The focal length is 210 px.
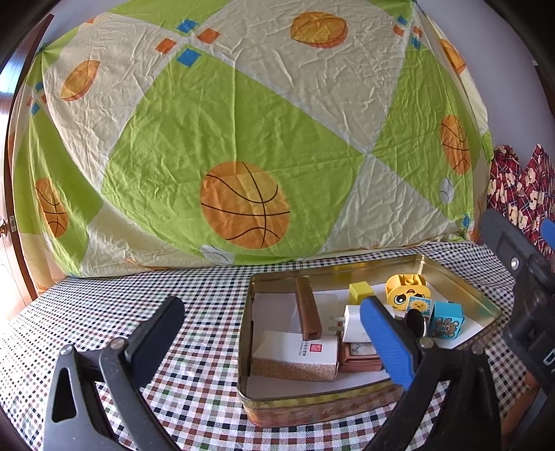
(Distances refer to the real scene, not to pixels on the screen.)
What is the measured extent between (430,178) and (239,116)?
43.2 cm

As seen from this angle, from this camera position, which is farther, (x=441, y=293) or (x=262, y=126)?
(x=262, y=126)

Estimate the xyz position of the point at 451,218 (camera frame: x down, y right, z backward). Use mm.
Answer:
(-49, 469, -401)

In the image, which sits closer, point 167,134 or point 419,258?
point 419,258

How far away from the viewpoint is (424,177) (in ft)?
1.221

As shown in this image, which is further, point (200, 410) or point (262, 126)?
point (262, 126)

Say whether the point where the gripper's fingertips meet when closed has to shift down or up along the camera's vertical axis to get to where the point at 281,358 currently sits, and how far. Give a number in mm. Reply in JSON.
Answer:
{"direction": "down", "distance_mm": 72}

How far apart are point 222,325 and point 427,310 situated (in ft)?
0.840

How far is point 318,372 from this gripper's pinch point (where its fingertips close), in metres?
0.094

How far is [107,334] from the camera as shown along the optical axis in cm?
21.9

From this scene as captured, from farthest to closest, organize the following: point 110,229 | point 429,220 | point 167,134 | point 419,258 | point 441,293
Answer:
point 429,220 → point 110,229 → point 167,134 → point 419,258 → point 441,293

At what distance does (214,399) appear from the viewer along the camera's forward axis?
0.150 meters

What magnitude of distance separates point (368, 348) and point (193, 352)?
0.631 ft

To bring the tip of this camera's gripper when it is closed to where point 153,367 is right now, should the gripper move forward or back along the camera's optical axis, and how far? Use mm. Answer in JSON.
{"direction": "back", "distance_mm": 64}

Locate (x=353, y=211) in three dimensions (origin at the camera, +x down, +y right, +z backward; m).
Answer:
(-0.049, 0.157, -0.383)

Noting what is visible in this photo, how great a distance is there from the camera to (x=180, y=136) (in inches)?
12.38

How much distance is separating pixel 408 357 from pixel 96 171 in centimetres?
51.9

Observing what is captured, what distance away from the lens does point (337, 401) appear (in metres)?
0.104

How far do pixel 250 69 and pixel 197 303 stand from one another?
41.6 cm

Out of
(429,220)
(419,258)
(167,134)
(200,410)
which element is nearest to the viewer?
(200,410)

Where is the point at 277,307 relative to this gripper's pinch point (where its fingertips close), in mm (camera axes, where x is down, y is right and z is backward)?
(60, 8, -145)

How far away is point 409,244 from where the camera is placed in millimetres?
416

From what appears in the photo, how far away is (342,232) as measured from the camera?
395 millimetres

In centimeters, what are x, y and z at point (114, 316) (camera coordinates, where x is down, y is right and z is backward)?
(13.2, -26.0, -26.4)

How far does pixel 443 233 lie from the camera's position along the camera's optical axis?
413 mm

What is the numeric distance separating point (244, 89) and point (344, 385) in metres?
0.436

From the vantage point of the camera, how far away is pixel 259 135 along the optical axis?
33.0cm
